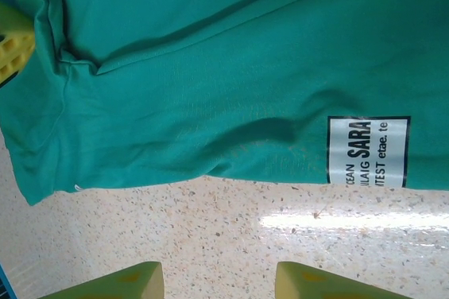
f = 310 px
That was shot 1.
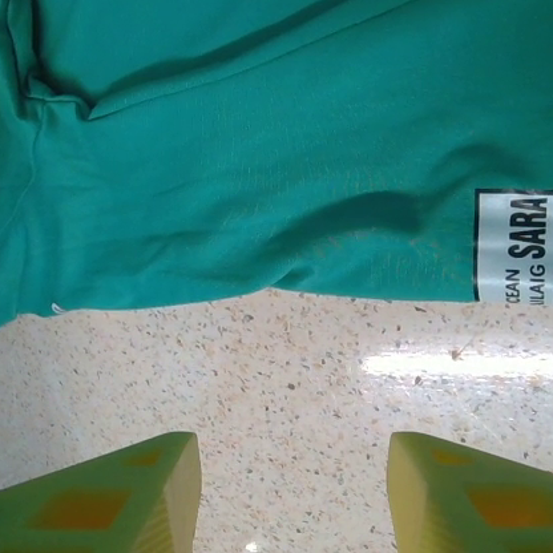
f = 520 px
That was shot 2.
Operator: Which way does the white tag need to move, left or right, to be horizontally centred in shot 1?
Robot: left
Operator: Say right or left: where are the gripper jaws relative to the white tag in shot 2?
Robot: left
